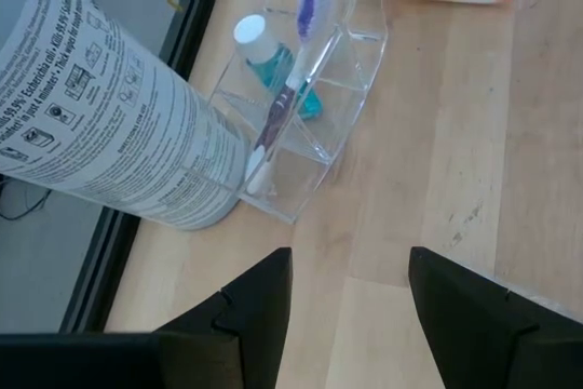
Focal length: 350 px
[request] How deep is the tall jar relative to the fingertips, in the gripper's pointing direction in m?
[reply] 0.079 m
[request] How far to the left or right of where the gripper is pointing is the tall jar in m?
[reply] 0.119 m to the left
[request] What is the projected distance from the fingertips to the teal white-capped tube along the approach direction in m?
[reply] 0.146 m
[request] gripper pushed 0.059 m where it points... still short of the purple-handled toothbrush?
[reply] yes
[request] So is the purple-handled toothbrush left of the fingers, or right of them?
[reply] left
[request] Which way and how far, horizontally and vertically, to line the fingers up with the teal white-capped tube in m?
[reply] 0.045 m to the left, 0.067 m up
